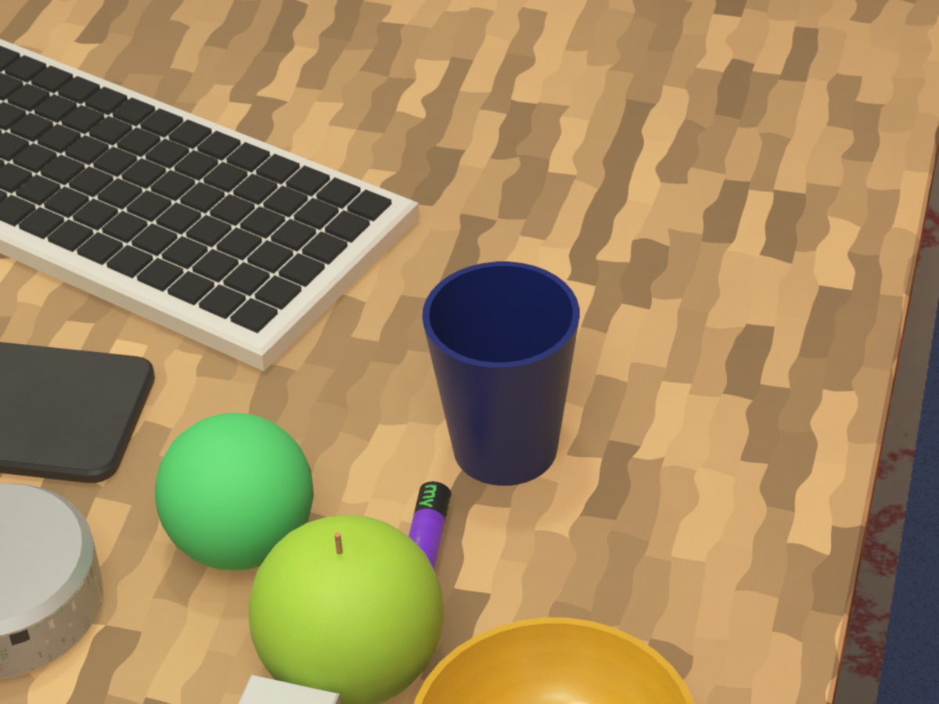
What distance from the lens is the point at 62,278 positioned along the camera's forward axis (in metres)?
1.06

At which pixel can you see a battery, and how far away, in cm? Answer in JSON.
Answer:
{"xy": [430, 519], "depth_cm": 92.1}

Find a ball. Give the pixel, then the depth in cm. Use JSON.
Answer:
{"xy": [232, 490], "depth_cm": 87.7}

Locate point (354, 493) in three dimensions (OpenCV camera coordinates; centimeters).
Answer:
(-5.1, 6.2, 95.3)

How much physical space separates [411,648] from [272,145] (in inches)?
14.47

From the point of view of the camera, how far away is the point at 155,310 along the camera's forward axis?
3.380ft

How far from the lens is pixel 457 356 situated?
2.937 feet

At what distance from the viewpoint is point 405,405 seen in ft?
3.25

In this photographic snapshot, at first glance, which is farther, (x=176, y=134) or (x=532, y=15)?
(x=532, y=15)

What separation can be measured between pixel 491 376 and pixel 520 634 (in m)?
0.11

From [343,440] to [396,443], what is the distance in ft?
0.08

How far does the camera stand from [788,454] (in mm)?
961

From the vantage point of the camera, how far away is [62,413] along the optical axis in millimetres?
984

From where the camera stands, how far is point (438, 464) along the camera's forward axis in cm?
96.4

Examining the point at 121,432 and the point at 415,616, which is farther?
the point at 121,432

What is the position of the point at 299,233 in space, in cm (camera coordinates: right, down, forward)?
(-8.4, -5.8, 105.8)

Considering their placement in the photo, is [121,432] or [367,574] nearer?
[367,574]

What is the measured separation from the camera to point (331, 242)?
1052 mm

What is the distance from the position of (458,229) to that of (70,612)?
0.31 m
